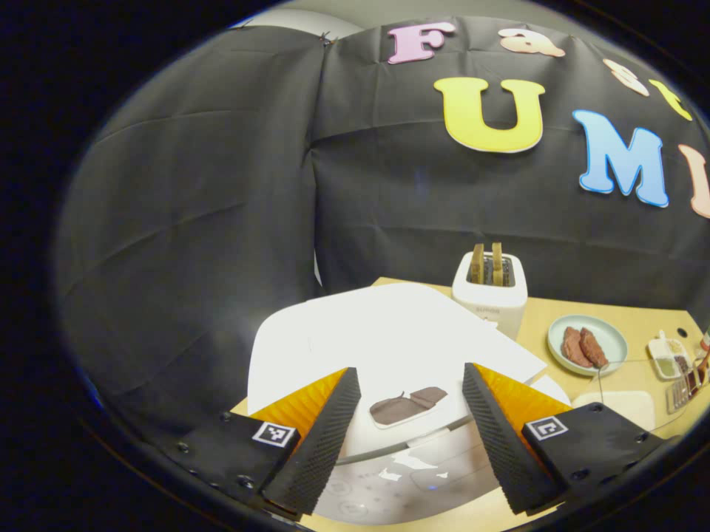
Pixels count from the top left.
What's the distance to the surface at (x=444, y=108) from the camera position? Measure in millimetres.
541 millimetres.
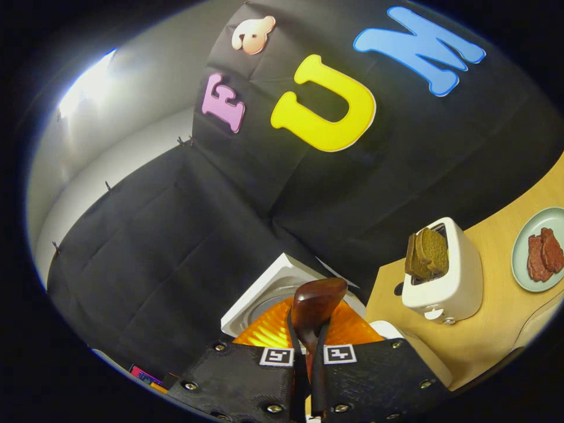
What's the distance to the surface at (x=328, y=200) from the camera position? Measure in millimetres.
637 millimetres.
